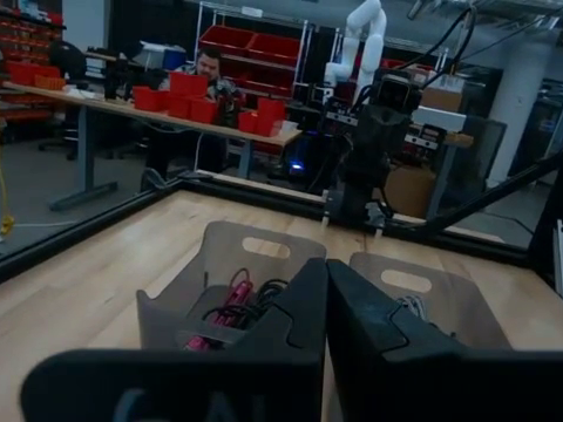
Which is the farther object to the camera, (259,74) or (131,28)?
(131,28)

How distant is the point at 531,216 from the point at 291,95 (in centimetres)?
259.6

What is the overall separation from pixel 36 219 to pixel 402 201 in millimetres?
2370

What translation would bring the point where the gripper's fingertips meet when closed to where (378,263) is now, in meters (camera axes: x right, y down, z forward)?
(0.101, 0.042, 0.337)

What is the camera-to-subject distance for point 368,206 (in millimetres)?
798

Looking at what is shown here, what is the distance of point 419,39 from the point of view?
4484 millimetres

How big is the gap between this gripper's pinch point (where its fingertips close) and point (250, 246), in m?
0.354

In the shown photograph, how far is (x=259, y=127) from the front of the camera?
2223 millimetres

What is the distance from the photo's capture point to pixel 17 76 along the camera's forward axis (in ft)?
8.176

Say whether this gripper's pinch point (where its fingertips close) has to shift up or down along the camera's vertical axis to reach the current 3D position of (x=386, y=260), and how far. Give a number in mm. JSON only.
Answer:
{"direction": "down", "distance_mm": 39}

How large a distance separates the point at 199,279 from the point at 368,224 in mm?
414

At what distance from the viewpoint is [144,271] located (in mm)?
482

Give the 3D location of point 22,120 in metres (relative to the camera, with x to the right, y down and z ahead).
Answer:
(-2.627, -0.923, 3.927)

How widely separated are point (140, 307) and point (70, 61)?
3.638 meters

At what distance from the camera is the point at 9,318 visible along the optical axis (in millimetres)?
362

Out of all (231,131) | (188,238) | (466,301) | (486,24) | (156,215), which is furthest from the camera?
(486,24)

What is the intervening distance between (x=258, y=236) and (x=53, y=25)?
14.984ft

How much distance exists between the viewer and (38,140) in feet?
13.568

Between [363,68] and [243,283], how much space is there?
202.4 centimetres

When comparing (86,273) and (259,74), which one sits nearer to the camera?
(86,273)

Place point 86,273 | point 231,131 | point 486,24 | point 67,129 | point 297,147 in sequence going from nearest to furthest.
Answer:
point 86,273, point 231,131, point 297,147, point 67,129, point 486,24

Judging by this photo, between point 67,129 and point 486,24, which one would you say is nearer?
point 67,129

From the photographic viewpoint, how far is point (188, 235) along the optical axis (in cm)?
60.9

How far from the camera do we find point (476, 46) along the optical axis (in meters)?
4.508

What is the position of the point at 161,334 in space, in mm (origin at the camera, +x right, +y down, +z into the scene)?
(-90, 93, 286)

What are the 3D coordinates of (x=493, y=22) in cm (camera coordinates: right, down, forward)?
(250.9, -222.9, 438.7)

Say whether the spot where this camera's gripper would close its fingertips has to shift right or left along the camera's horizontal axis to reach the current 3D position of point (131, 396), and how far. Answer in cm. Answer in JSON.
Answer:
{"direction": "left", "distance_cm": 2.8}
